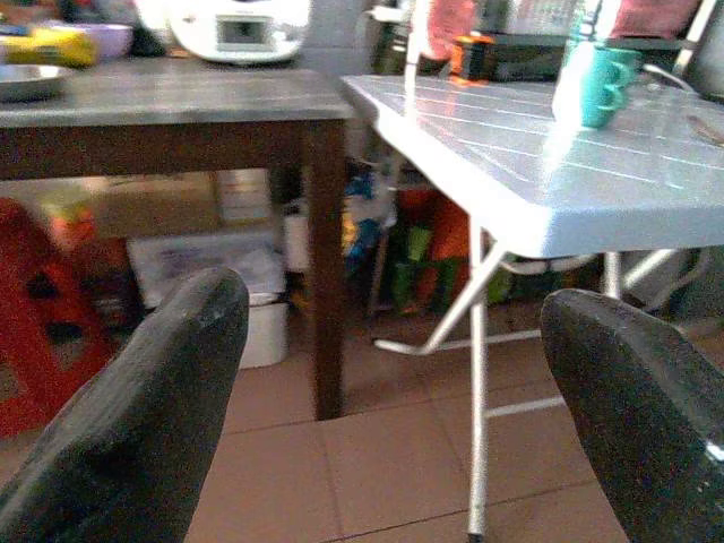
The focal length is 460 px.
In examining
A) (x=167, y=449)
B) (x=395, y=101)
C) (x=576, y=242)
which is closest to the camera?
(x=167, y=449)

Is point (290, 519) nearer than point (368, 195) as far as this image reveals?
Yes

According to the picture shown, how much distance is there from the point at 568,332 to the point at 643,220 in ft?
1.03

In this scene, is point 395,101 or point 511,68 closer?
point 395,101

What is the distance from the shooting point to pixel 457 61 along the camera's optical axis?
2.909 ft

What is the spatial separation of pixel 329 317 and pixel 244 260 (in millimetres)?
328

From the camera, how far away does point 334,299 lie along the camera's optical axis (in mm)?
846

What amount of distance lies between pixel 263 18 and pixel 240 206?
44.7cm

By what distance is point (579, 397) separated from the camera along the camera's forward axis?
86 millimetres

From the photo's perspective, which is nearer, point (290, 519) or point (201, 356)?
point (201, 356)

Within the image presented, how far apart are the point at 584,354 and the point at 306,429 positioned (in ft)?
3.25

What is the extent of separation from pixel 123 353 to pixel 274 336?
1.06m

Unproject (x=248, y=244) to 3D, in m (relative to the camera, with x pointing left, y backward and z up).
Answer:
(0.295, -1.148, 0.062)

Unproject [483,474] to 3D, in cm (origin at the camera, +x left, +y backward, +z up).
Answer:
(-21.4, -82.5, -37.3)

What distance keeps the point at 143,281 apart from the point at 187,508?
1071mm

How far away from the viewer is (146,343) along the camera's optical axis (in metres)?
0.07

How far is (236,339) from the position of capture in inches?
3.65

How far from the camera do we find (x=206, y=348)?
0.252ft

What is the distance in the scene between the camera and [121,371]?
2.53 inches

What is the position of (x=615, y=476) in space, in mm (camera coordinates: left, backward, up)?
(-42, -75, -35)

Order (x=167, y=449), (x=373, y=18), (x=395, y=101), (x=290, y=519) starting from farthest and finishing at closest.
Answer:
(x=373, y=18) > (x=290, y=519) > (x=395, y=101) > (x=167, y=449)

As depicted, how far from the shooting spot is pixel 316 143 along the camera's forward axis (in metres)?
0.67

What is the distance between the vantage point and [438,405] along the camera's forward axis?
3.508 ft
